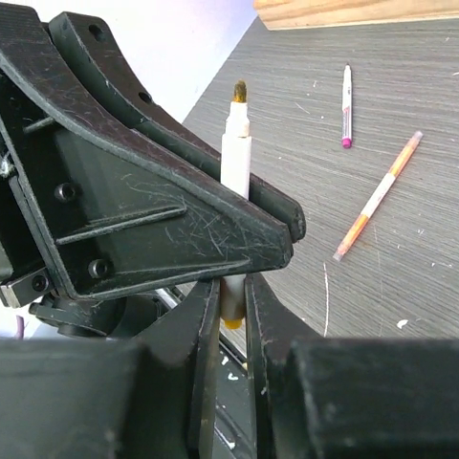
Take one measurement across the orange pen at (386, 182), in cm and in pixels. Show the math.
True size: about 15.4 cm
Opposite edges: (336, 259), (420, 132)
Size in pixels = sqrt((420 - 336)^2 + (259 - 132)^2) = 152 px
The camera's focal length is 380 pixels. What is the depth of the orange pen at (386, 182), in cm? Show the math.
Depth = focal length * true size / size in pixels = 380 * 15.4 / 152 = 38.5 cm
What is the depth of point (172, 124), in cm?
14.2
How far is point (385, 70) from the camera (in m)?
0.444
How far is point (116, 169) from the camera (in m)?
0.124
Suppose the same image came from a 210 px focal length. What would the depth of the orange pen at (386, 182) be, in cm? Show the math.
Depth = focal length * true size / size in pixels = 210 * 15.4 / 152 = 21.3 cm
